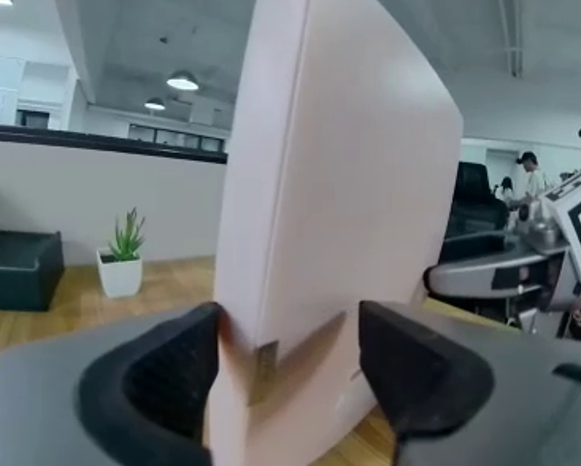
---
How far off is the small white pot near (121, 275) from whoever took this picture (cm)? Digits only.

34.1

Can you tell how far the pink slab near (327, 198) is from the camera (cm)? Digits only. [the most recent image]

8.2

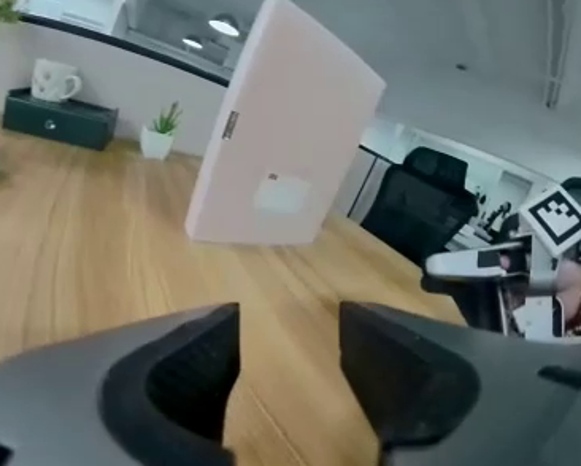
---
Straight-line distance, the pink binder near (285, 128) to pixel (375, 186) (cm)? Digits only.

122.7

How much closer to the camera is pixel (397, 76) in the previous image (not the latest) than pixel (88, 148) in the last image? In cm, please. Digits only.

31.1

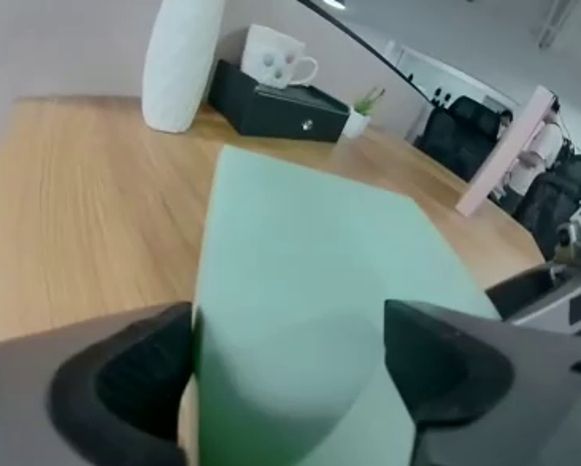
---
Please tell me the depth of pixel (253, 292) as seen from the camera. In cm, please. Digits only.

10.1

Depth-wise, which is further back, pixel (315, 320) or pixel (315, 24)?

pixel (315, 24)

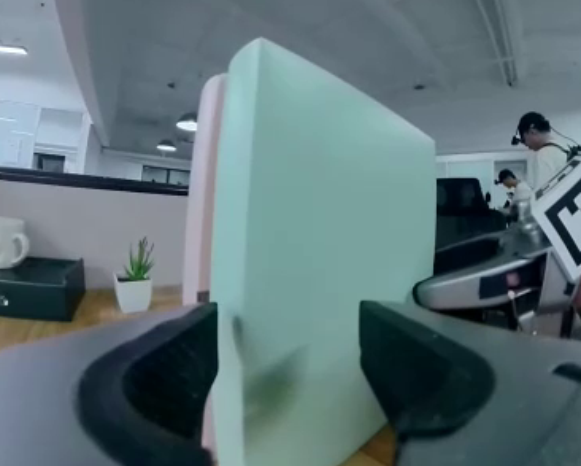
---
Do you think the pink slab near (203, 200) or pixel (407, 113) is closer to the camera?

pink slab near (203, 200)

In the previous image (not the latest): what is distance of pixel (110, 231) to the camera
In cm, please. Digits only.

13.8

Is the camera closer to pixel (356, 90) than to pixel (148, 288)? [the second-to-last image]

No

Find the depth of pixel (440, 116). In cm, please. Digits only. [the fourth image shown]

398.3

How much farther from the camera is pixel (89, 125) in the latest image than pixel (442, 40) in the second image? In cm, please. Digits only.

66.3

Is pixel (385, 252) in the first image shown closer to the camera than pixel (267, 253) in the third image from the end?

Yes

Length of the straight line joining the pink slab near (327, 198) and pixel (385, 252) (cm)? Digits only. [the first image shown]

5.1

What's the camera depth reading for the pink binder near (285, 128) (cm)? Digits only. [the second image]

28.7

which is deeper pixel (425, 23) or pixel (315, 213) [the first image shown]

pixel (425, 23)

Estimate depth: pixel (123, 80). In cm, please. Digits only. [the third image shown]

24.9

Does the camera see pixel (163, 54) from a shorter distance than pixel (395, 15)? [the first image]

No

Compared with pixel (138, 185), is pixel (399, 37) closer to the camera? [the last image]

No

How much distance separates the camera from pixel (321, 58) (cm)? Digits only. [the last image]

333.1

